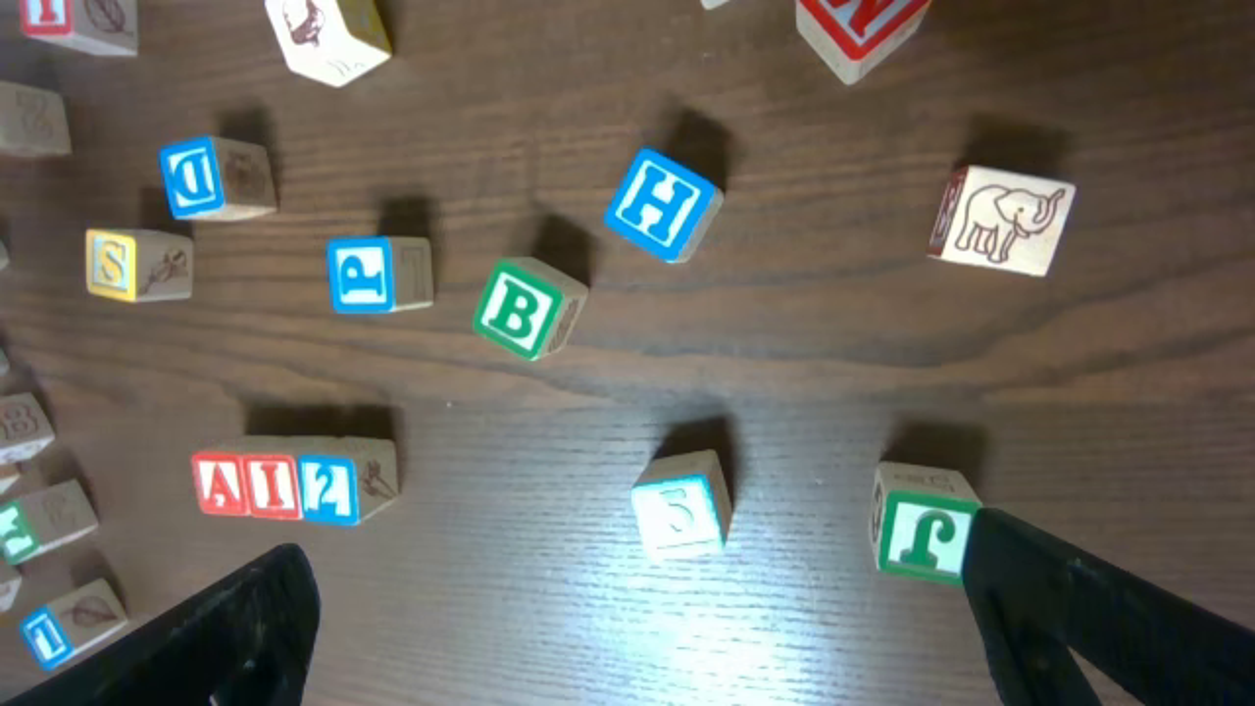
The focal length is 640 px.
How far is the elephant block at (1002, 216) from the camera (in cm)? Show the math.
Physical size ~ 2.8 cm
Opposite edges: (993, 267), (1011, 173)
Size in pixels = sqrt((1011 - 993)**2 + (267 - 173)**2) = 96 px
Depth = focal length * physical size / size in pixels = 640 * 2.8 / 96 = 18.7 cm
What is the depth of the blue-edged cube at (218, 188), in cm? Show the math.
Physical size ~ 3.5 cm
Opposite edges: (218, 138), (218, 220)
Size in pixels = 220 - 138 = 82 px
Depth = focal length * physical size / size in pixels = 640 * 3.5 / 82 = 27.3 cm
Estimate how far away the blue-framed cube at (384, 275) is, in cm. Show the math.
Physical size ~ 4.0 cm
Opposite edges: (328, 275), (430, 275)
Size in pixels = 430 - 328 = 102 px
Depth = focal length * physical size / size in pixels = 640 * 4.0 / 102 = 25.1 cm
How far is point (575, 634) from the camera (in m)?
0.289
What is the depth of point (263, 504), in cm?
28.8
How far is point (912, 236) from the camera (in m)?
0.227
